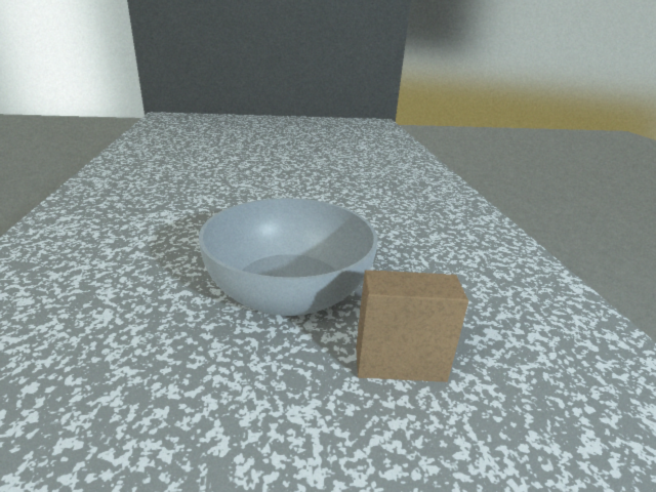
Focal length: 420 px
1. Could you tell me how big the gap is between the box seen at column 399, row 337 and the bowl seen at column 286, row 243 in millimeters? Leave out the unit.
22
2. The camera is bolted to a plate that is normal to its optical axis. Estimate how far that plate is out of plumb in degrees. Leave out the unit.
29
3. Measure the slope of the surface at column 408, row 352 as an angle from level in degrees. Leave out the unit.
90
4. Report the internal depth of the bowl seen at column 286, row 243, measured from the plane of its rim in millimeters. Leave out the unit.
53
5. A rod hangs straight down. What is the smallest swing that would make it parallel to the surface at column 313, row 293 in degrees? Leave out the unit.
10
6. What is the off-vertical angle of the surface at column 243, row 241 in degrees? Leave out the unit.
33
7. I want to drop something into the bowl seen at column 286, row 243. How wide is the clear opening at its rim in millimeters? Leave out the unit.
152
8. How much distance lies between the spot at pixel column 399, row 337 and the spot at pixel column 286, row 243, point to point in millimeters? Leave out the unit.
198
